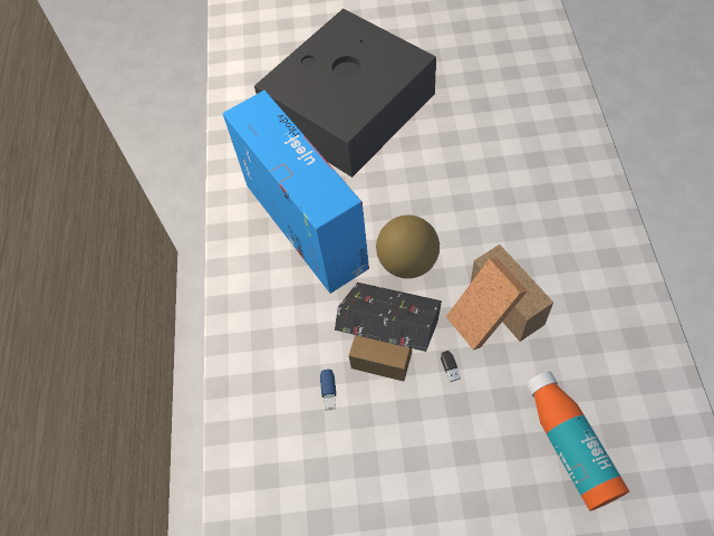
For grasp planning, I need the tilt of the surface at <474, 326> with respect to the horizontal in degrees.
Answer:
55
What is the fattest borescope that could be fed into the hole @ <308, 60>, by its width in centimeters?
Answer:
2
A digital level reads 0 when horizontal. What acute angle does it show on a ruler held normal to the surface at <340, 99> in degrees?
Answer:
90
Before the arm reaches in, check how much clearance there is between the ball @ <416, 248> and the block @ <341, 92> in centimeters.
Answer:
11
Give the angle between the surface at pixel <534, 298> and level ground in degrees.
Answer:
0
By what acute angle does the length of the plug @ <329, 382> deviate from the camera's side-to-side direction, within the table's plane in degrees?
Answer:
83
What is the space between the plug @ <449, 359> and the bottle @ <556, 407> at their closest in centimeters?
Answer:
7
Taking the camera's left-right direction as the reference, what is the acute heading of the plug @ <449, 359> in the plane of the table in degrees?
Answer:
74
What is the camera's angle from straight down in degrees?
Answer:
30
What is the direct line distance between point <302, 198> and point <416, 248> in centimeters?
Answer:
14
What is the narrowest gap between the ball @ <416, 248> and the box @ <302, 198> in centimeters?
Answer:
1
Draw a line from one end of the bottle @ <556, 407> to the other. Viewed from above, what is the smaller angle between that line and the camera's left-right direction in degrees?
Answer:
68
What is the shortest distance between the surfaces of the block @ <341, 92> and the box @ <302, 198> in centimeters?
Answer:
4
